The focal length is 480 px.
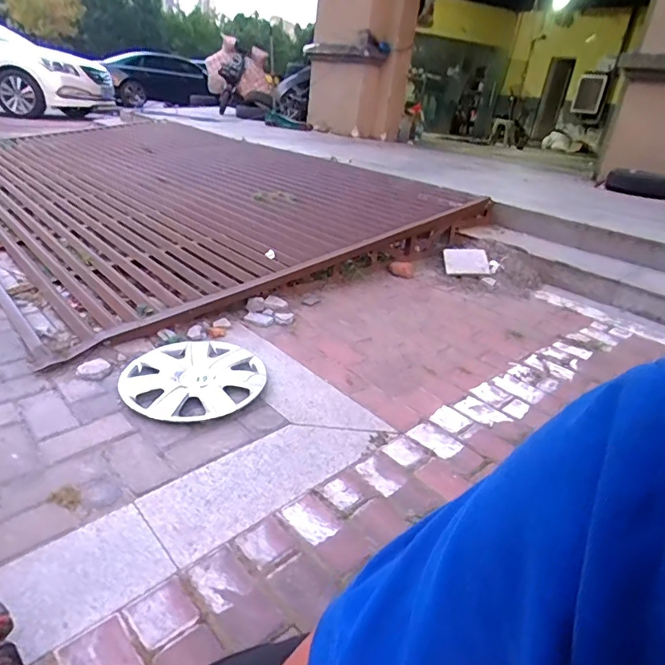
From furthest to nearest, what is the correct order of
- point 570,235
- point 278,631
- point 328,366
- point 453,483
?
point 570,235
point 328,366
point 453,483
point 278,631

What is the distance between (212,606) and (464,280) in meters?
1.80

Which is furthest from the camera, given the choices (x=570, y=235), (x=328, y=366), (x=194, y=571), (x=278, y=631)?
(x=570, y=235)

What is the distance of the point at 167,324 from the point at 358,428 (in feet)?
2.34

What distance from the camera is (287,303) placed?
1.78 meters

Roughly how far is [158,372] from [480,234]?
1908mm

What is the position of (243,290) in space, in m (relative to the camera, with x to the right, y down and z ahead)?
(-0.317, -0.150, 1.716)

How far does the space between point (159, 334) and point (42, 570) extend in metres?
0.76

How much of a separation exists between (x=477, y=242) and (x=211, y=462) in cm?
196.6

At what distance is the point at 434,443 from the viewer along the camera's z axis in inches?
47.41

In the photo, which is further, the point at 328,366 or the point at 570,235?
the point at 570,235

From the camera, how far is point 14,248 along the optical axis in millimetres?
2030

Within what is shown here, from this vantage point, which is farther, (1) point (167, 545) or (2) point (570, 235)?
(2) point (570, 235)

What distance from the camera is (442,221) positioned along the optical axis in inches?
98.93

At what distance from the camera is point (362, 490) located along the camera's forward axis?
1039mm

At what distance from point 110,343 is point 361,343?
0.77 meters

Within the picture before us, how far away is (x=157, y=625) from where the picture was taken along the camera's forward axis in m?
0.75

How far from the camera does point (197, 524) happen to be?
924 mm

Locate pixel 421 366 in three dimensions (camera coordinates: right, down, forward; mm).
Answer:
(281, 108, 1524)

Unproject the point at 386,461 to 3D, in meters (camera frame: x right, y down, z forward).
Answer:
(0.126, 0.299, 1.117)

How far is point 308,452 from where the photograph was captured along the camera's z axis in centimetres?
112.7

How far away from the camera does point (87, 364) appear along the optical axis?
4.343 feet

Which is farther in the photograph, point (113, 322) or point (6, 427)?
point (113, 322)
